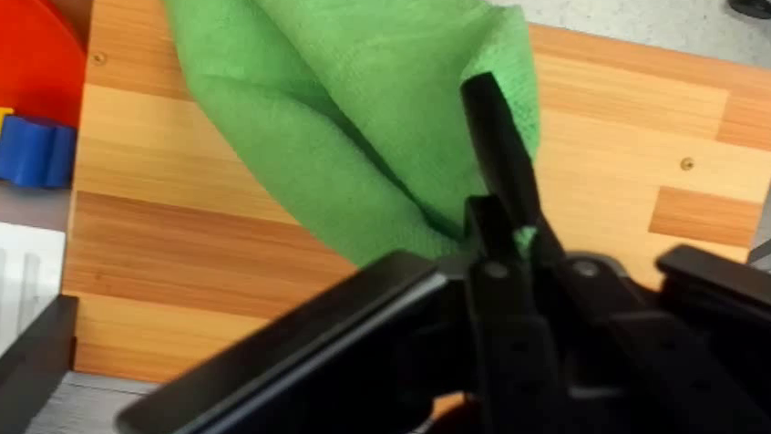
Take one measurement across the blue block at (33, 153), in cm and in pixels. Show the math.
Real span ≈ 4.4 cm
Opposite edges: (28, 186), (39, 118)
Span in the image = √((39 - 28)² + (186 - 118)²) = 69 px
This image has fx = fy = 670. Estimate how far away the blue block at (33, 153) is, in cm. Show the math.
Depth = focal length · real span / span in the image = 670 · 4.4 / 69 = 42.7 cm
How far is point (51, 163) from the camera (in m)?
0.43
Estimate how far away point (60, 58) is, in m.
0.42
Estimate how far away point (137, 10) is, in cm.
35.9
